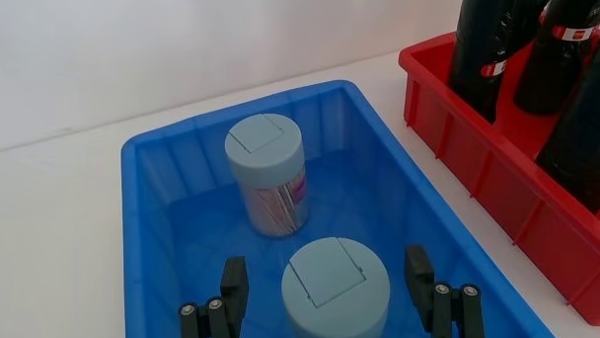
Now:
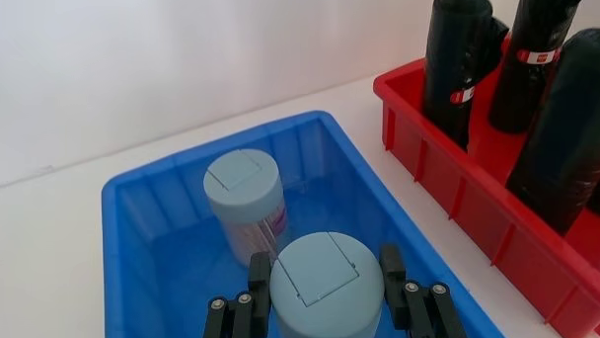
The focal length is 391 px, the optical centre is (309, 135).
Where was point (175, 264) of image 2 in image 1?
[191, 228]
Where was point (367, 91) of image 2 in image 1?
[391, 65]
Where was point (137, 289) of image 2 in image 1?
[155, 247]
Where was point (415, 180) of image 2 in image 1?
[437, 157]
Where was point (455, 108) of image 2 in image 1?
[485, 81]
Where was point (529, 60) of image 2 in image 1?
[564, 37]
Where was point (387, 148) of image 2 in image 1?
[408, 124]
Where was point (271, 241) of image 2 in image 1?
[290, 209]
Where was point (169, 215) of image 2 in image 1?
[187, 180]
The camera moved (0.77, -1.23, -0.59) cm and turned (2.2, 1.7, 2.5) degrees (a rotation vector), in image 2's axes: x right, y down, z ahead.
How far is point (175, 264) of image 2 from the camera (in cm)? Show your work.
Same point in image 1: (191, 228)
Lens distortion: small
Corrected for the turn = (191, 228) rotated by (-2.2, -1.7, -2.5) degrees = (182, 250)
Disparity in y = 250 − 264 = -14 px
Pixels from centre = 250 − 135 = 115 px
Depth = (focal length × move down − pixels from centre × move ahead) / disparity = (391 × (-1.23) − 115 × (-0.59)) / (-14) = (-480.93 − (-67.85)) / (-14) = -413.08 / (-14) = 29.5 cm
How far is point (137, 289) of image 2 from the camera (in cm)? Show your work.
Same point in image 1: (155, 247)
Lens distortion: small
Corrected for the turn = (155, 247) rotated by (-2.2, -1.7, -2.5) degrees = (145, 272)
Disparity in y = 272 − 289 = -17 px
Pixels from centre = 272 − 135 = 137 px
Depth = (focal length × move down − pixels from centre × move ahead) / disparity = (391 × (-1.23) − 137 × (-0.59)) / (-17) = (-480.93 − (-80.83)) / (-17) = -400.1 / (-17) = 23.5 cm
